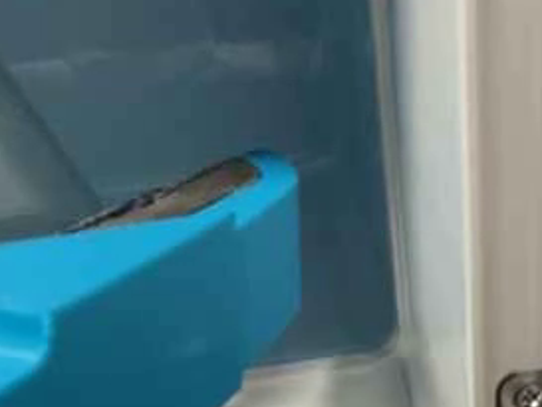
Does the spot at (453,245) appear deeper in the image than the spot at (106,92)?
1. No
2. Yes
1
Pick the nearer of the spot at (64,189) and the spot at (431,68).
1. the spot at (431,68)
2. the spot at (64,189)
1
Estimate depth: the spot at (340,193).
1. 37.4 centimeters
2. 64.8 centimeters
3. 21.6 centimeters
3
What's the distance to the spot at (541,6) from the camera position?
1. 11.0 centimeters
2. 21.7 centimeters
1
